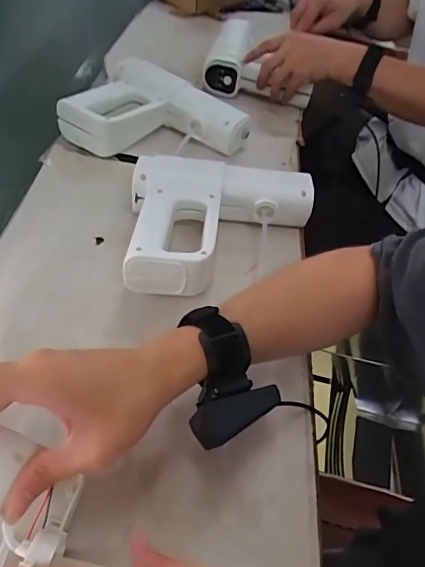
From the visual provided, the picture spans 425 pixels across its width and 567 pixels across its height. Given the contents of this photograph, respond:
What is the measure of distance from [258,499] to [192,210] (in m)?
0.305

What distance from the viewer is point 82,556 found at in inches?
12.19

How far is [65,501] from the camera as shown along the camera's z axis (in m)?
0.330

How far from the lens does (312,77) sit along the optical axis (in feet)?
2.321

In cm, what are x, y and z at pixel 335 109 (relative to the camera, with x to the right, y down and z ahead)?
(19.9, -28.2, 73.3)

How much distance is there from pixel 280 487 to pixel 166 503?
0.089m

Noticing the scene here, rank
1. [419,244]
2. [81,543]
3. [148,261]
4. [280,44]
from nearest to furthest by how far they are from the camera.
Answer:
[81,543], [419,244], [148,261], [280,44]

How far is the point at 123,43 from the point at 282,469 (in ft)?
2.388

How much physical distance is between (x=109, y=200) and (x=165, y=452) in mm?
312

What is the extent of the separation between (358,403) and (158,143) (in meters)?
0.900

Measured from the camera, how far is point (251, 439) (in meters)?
0.376

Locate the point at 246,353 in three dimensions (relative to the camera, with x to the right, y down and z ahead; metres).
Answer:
(0.026, 0.053, 0.343)

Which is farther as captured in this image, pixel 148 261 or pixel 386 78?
pixel 386 78

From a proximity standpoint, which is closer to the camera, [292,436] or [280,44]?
[292,436]

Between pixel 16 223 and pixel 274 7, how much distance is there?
0.724 meters

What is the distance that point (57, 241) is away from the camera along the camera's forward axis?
1.699ft

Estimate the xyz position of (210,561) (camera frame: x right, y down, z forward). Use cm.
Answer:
(-0.2, 19.4, 31.6)

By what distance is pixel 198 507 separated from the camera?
337mm

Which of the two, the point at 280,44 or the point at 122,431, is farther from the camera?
the point at 280,44

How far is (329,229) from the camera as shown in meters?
0.931

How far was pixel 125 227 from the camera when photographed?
523 mm

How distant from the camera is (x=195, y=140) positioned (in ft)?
2.112

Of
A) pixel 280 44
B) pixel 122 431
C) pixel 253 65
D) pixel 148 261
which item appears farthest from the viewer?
pixel 253 65
